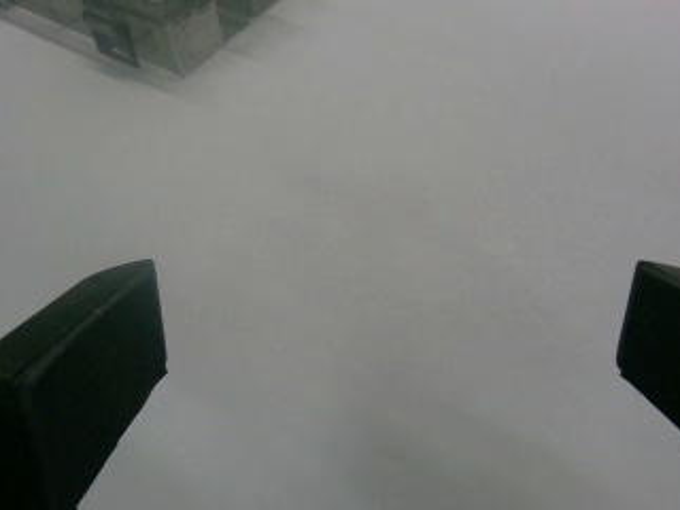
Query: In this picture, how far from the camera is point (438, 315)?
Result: 0.18 meters
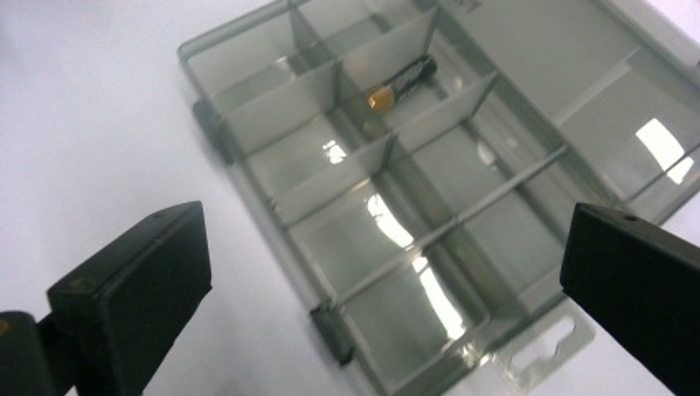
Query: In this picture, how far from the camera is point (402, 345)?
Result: 0.17 meters
